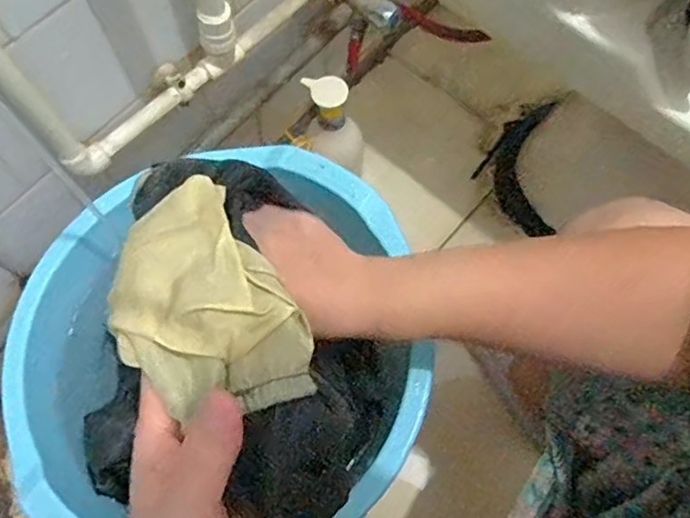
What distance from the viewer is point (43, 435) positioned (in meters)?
0.475

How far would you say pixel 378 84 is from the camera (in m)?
1.083

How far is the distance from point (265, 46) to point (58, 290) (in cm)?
41.5

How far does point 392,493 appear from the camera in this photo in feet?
2.581

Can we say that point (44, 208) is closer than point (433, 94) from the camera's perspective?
Yes

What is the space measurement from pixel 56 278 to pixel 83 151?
13.9 cm

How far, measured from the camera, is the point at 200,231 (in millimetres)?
273

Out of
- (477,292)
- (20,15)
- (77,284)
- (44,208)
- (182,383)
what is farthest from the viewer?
(44,208)

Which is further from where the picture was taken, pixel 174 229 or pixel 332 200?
pixel 332 200

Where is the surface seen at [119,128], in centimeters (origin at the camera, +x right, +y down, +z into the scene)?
(-23.9, -13.8, 61.9)

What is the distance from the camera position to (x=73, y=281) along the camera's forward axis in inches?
20.78

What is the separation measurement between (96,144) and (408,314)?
403 millimetres

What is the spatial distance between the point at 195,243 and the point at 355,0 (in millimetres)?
535

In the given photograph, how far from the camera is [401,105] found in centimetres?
109.4

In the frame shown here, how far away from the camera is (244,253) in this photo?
0.267 m

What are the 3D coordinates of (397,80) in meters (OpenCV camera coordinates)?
(0.094, -0.321, 1.062)

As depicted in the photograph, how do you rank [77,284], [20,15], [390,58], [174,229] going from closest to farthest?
[174,229] < [20,15] < [77,284] < [390,58]

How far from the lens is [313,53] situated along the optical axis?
78.1 cm

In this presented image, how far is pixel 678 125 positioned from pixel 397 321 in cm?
34.2

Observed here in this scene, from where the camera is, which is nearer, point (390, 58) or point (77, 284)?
point (77, 284)

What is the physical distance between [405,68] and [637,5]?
0.568 meters

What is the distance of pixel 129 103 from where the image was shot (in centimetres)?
62.4

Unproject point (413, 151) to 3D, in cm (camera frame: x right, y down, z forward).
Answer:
(13.3, -21.0, 115.1)
